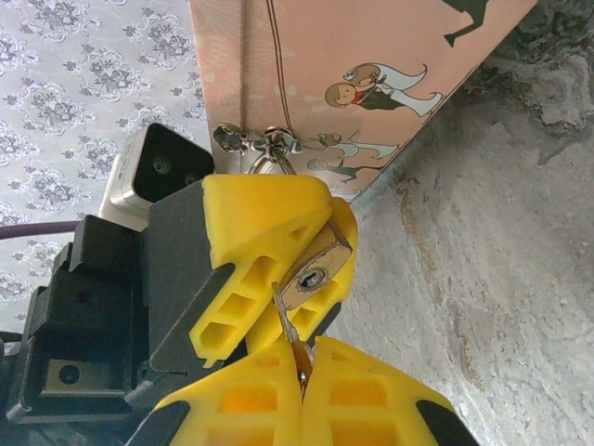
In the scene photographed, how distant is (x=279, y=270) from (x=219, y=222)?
23 mm

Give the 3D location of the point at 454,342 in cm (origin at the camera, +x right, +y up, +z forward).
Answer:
(6.8, -5.2, 15.8)

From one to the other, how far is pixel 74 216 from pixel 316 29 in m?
0.548

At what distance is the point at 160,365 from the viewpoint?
103 mm

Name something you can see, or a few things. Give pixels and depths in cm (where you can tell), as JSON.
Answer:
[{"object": "tiny brass-gold padlock", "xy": [315, 270], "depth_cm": 11.1}, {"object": "small silver key", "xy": [286, 321]}]

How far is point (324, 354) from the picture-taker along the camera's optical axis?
0.082 m

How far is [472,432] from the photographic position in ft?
0.467

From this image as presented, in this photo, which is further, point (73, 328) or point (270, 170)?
point (270, 170)

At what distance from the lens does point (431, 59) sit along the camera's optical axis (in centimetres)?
11.1

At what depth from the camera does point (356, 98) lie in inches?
5.08

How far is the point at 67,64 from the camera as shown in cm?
45.0

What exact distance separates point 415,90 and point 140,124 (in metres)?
0.465

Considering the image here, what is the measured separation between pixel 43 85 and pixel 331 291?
50.5cm

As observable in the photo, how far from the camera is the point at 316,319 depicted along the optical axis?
0.436 feet

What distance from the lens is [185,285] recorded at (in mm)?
102

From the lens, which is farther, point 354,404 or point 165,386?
point 165,386

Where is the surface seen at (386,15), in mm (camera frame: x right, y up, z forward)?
(24, 56, 97)

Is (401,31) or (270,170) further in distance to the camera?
(270,170)
